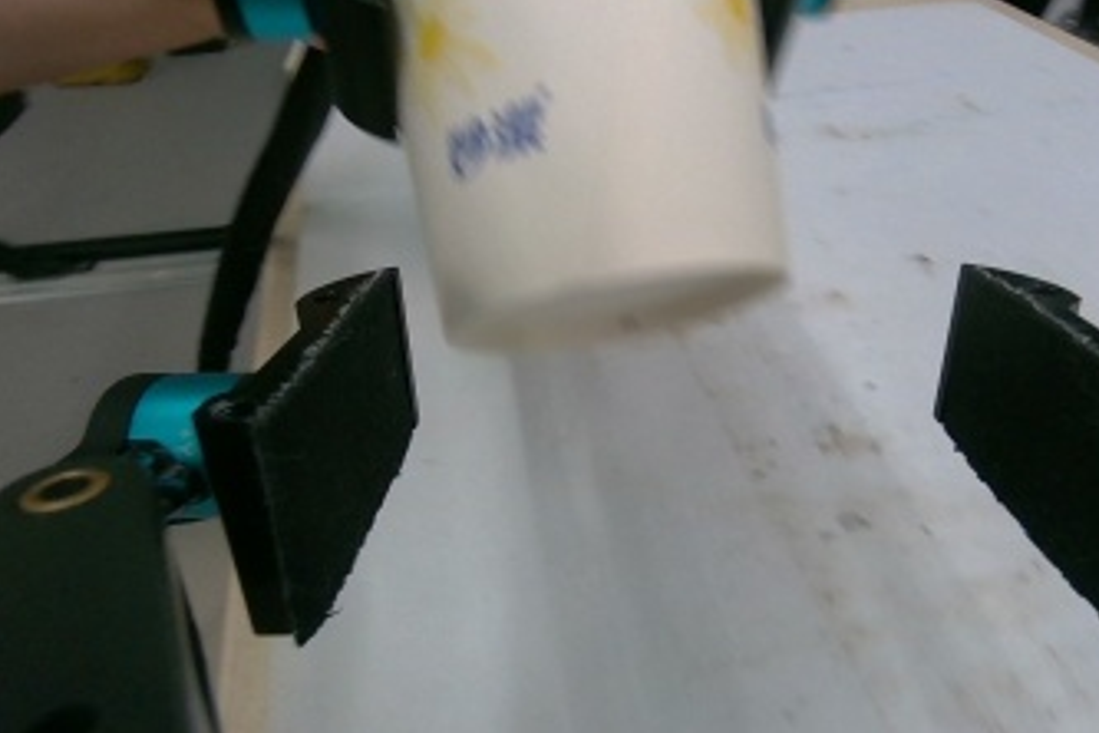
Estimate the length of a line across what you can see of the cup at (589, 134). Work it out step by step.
Real size ≈ 5.0 cm
Opposite edges: (409, 156), (763, 113)
Size in pixels = sqrt((763 - 409)^2 + (156 - 113)^2) = 357 px
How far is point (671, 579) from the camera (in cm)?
19.7
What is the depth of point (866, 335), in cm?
27.2
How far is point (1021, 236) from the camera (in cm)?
32.3
